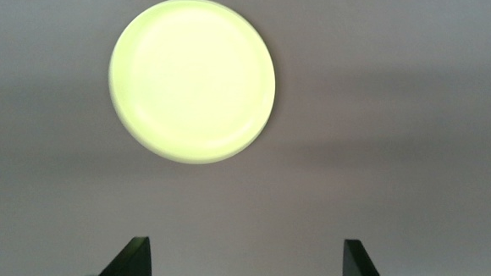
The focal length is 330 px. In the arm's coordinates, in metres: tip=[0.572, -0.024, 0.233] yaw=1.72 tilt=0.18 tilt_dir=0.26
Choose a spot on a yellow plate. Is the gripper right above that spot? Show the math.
Yellow plate: pixel (191, 78)
Where the gripper would land: (257, 120)
Error right in the picture ≈ -0.075 m
Error up in the picture ≈ 0.051 m
Picture right, in the arm's axes = (cos(yaw), sin(yaw)) = (cos(1.72), sin(1.72)) = (-0.149, 0.989)
Picture up, in the arm's axes = (-sin(yaw), cos(yaw)) = (-0.989, -0.149)
Move = error right × picture right + error up × picture up = -0.075 × (-0.149, 0.989) + 0.051 × (-0.989, -0.149) = (-0.039, -0.082) m
Goal = tip + move = (0.572, -0.024) + (-0.039, -0.082) = (0.533, -0.106) m
Length of the move = √((-0.039)² + (-0.082)²) = 0.091 m
Lined up (within 0.02 m)? 0.091 ≥ 0.02, so no
